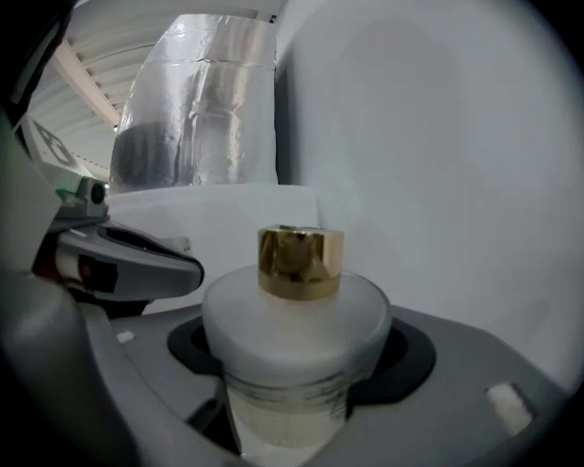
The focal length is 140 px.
Relative to the camera, is the surface at (249, 158) nearer than the surface at (237, 237)? Answer yes or no.
Answer: No
Give me the depth of the surface at (180, 167).
Answer: 20.3 cm
What's the camera depth reading for the surface at (212, 273)?
Answer: 19.3 cm
Are the camera and the surface at (307, 205) separated by more than 16 cm? Answer yes or no.
Answer: Yes
what is distance of the surface at (198, 153) to the camera
Answer: 21.4 cm
